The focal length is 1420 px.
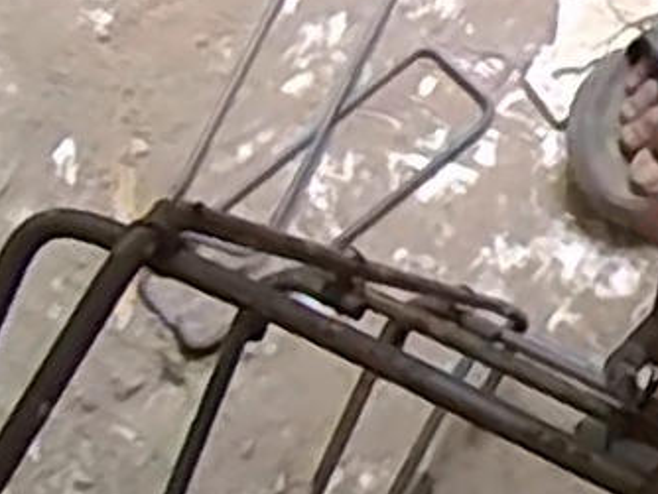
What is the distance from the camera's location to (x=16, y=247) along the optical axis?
1.204ft

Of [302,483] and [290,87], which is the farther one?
[290,87]

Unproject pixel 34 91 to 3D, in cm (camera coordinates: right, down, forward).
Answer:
(-19.2, -10.3, 95.5)

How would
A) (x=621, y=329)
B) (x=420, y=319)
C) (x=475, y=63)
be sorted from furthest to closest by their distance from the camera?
(x=475, y=63) > (x=621, y=329) > (x=420, y=319)

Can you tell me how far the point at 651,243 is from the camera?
85.5 centimetres

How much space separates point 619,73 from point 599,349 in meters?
0.169

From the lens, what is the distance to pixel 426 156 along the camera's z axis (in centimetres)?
90.0

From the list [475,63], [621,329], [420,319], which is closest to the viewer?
[420,319]

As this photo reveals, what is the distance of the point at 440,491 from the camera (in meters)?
0.815

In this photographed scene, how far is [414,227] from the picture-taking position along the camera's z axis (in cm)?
88.0

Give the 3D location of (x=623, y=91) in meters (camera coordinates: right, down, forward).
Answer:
(0.179, -0.094, 0.848)

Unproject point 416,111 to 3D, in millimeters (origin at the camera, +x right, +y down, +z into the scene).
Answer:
(56, -88, 912)

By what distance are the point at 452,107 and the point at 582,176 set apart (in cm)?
10.7

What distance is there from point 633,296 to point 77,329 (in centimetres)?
54.9

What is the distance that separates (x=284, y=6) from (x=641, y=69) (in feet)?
0.821

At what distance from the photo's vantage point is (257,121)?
3.039 ft

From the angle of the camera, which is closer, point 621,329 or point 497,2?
point 621,329

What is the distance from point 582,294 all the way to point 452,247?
0.280ft

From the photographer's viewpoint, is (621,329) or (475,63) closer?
(621,329)

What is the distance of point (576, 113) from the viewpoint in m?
0.858

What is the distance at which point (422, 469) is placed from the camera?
0.808 meters

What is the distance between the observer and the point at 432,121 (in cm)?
90.9

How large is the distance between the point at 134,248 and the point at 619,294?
0.543 m
